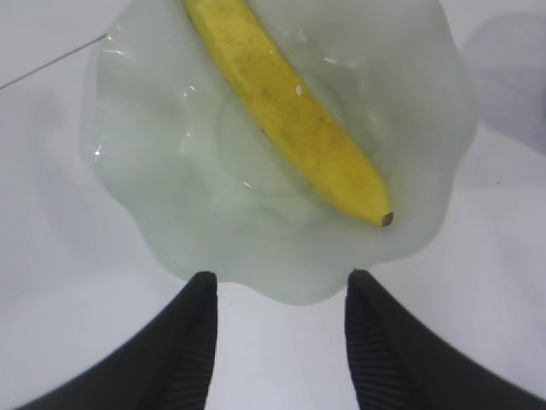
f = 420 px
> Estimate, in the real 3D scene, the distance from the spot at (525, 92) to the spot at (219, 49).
20.5 cm
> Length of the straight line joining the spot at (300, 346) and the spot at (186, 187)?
12.9 cm
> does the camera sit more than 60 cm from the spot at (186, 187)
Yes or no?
no
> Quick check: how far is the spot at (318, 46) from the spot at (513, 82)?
13.4 cm
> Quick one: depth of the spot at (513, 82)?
28.7 cm
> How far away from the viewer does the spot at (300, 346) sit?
27.6 cm
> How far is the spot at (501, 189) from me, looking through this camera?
27.9 cm
